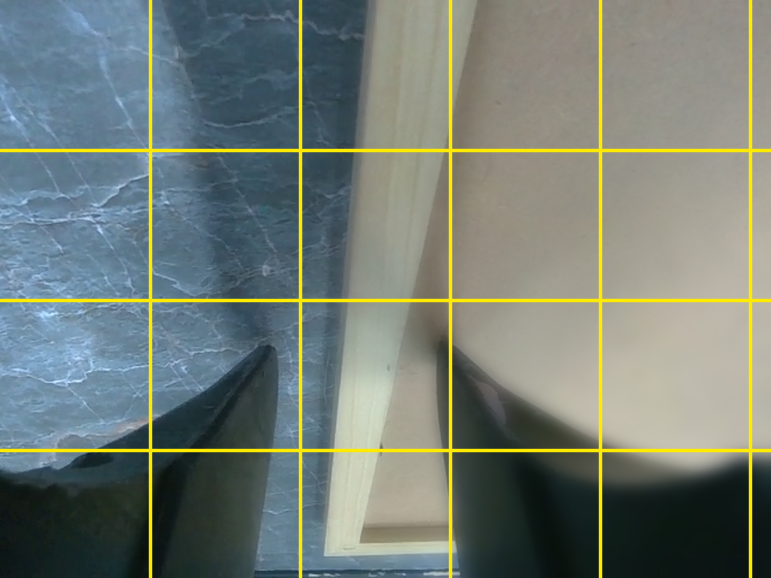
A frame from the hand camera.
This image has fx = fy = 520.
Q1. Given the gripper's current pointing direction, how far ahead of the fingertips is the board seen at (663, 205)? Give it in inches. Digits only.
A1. 0.3

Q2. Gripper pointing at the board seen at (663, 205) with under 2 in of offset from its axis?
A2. No

